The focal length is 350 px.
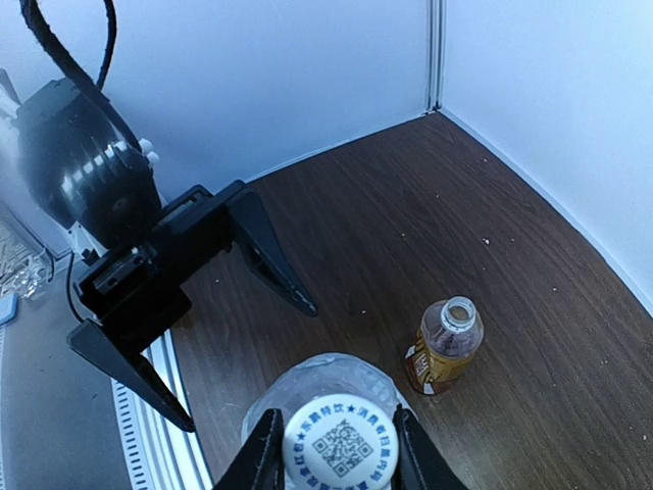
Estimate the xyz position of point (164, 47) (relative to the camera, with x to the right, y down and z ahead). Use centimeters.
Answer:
(-27.9, -32.7, 46.9)

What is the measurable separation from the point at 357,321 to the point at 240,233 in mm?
330

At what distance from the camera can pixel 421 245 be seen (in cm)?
54.4

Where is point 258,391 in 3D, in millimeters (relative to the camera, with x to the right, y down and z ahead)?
(-99, 200, 432)

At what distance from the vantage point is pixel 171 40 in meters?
0.465

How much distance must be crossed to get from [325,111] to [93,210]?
2.097ft

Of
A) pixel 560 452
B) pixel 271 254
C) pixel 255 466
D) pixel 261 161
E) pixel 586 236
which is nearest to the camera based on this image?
pixel 255 466

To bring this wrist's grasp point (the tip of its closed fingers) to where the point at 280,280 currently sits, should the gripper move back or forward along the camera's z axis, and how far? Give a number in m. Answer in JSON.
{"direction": "forward", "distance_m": 0.092}

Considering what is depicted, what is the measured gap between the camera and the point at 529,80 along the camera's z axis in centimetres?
51.3

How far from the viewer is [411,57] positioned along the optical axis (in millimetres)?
701

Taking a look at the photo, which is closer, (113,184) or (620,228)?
(113,184)

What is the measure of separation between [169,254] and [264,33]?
52.6 cm

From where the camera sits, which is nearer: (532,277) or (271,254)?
(271,254)

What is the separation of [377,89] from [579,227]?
51.5 centimetres

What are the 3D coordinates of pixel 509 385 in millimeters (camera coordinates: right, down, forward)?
(235, 188, 390)

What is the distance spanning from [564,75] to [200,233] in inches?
23.26

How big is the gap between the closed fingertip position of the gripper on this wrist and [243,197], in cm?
13.4

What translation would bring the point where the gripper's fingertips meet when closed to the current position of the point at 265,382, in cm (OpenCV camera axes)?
(-9.1, 13.4, 34.7)

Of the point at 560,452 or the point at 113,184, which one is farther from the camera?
the point at 560,452

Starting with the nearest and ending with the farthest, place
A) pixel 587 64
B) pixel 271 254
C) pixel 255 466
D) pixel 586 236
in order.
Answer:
pixel 255 466 → pixel 271 254 → pixel 587 64 → pixel 586 236

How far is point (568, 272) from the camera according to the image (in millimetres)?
474

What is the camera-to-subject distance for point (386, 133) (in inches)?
29.00

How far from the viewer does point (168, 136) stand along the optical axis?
1.910 feet

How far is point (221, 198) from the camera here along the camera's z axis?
18.5cm

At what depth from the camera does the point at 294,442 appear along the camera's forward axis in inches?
3.01

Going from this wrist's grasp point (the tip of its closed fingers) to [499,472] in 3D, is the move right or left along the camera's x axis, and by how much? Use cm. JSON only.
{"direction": "right", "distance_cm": 20.4}

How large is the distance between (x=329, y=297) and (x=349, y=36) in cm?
50.4
